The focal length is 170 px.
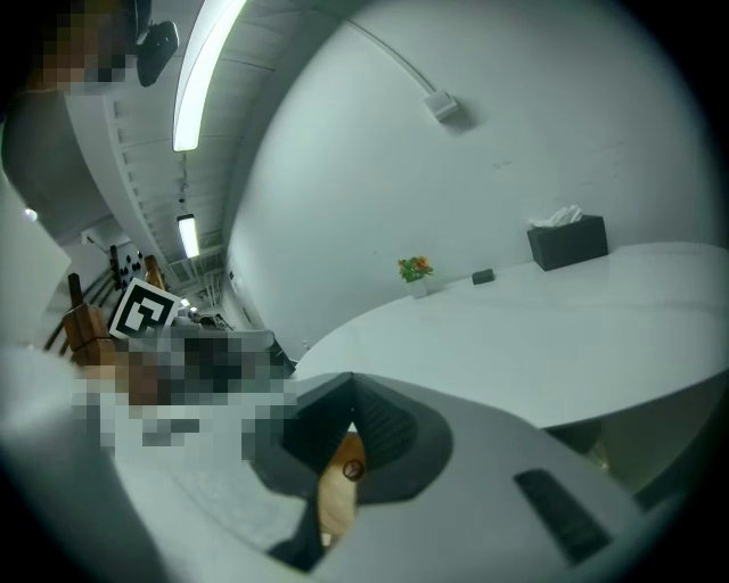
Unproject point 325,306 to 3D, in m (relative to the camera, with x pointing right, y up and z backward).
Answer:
(-0.230, -0.107, -1.178)

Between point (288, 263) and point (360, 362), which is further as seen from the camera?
point (288, 263)

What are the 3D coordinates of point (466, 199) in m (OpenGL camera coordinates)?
(0.352, 0.299, -0.469)

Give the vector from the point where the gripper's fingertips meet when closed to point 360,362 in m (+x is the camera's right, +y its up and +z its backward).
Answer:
(0.012, -0.104, -0.258)

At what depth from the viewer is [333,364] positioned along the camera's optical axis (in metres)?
0.404

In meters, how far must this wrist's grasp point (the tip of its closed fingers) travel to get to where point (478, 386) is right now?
0.185

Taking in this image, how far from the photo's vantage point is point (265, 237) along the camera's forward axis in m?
1.375

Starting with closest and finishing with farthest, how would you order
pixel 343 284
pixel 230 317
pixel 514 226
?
pixel 514 226 → pixel 343 284 → pixel 230 317

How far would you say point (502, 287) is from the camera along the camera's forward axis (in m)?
0.370

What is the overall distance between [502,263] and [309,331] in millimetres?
1449

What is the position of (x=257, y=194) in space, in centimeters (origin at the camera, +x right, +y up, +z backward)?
(-84.4, 82.0, -121.9)

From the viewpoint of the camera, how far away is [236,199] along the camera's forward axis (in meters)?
1.561

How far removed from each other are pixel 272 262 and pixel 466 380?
1602mm

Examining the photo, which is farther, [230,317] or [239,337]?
[230,317]

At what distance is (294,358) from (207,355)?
216.7cm

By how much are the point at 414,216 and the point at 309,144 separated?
0.709 m

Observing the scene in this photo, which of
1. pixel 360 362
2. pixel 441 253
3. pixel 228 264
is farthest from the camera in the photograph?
pixel 228 264

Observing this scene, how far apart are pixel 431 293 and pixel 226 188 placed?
8.055ft

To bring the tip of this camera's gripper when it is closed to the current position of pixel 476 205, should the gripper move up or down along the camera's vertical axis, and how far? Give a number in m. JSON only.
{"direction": "up", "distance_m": 0.329}

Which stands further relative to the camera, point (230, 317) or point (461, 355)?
point (230, 317)

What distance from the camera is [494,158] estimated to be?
362mm

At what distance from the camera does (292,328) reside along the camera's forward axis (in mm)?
1725

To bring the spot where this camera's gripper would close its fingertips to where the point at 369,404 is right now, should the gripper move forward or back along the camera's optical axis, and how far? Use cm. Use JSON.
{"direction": "back", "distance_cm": 2.3}

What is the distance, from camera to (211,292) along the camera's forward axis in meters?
3.365

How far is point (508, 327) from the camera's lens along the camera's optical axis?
0.788 ft

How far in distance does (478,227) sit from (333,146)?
28.62 inches

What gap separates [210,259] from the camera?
2596 millimetres
